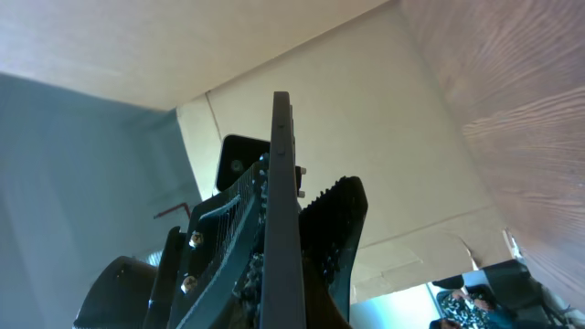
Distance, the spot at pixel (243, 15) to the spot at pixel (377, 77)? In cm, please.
45.4 cm
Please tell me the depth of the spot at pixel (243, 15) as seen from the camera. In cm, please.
56.6 cm
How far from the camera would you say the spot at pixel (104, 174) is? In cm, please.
201.4 cm
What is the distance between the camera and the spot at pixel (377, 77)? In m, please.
0.860 m
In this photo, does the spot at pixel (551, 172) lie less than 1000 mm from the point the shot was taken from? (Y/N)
Y
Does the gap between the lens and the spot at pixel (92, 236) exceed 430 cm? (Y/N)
N
